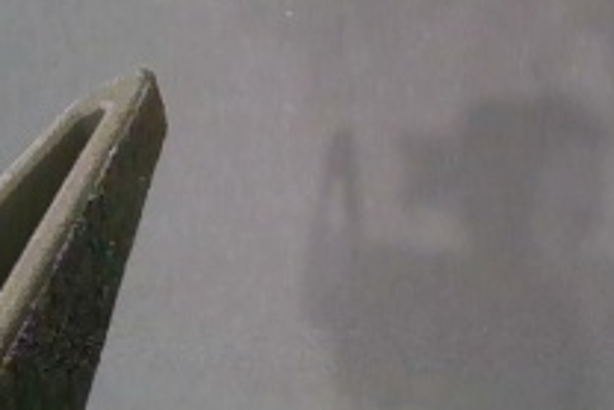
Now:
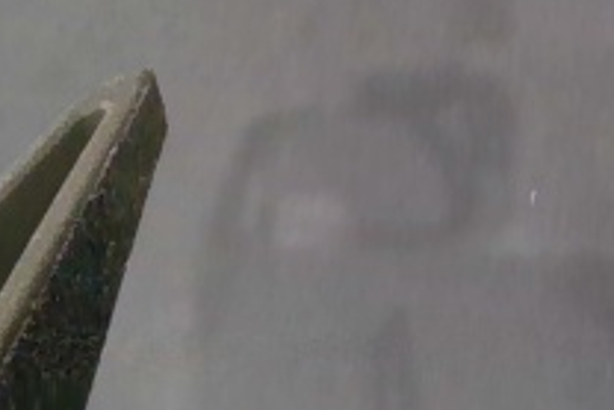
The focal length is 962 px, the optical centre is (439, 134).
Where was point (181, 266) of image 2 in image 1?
[502, 89]
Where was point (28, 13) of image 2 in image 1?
out of view
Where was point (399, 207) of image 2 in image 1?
out of view
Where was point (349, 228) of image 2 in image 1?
out of view
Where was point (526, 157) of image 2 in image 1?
out of view
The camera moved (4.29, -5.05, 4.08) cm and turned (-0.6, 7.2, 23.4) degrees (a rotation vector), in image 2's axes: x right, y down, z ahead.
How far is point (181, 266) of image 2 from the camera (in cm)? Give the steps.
In image 1: (502, 89)
Lens distortion: small
With the camera's turn undone = (502, 89) rotated by (0.6, -7.2, -23.4) degrees = (359, 82)
Disparity in y = 82 - 266 = -184 px
Pixels from centre = 82 - 134 = -52 px
Depth = (focal length · move down - pixels from centre · move ahead) / disparity = (962 · (-5.05) - (-52) · 4.08) / (-184) = (-4858.1 - (-212.16)) / (-184) = -4645.94 / (-184) = 25.2 cm
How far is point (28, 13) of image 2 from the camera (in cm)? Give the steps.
In image 1: out of view, so can't triangulate
Depth by eye ≈ 24.2 cm
